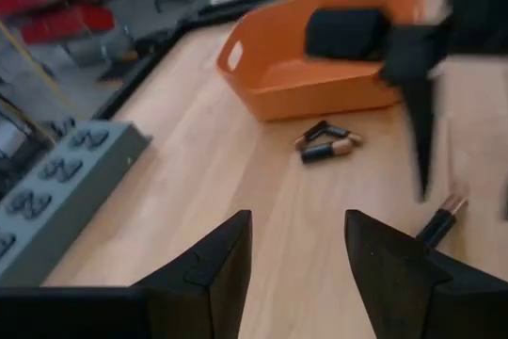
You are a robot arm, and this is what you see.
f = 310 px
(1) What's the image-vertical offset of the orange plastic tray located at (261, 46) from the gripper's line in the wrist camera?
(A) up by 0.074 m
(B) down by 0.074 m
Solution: A
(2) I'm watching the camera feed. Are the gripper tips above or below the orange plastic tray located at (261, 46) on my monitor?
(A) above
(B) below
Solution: B
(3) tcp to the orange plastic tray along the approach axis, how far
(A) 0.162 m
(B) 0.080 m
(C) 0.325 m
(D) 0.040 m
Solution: C
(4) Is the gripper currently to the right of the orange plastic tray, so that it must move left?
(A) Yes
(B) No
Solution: A
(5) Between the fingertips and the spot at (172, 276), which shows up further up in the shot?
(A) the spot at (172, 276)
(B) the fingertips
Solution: B
